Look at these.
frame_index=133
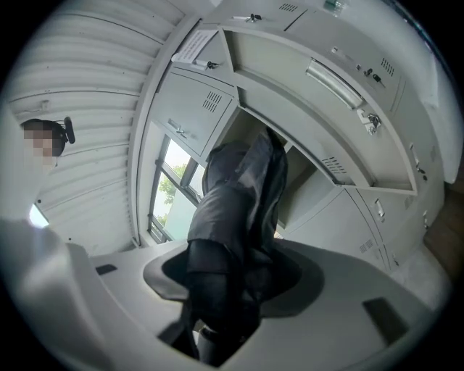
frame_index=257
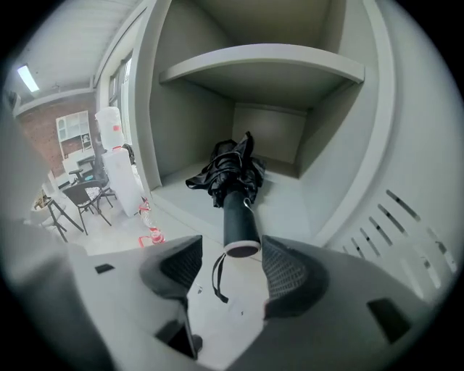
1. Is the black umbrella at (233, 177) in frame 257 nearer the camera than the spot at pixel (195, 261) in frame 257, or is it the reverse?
the spot at pixel (195, 261) in frame 257
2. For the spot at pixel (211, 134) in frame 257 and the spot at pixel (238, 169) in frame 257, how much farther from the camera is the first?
about 18.9 centimetres
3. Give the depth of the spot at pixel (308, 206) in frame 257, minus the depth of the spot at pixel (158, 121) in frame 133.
-30.4 centimetres
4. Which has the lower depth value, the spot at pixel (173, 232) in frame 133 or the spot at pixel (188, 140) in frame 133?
the spot at pixel (188, 140) in frame 133
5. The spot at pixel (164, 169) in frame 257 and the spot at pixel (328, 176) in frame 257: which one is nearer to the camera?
the spot at pixel (328, 176) in frame 257
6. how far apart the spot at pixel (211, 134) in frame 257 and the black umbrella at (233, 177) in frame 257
about 25.2 centimetres
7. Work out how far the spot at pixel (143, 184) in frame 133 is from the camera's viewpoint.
about 171.7 centimetres
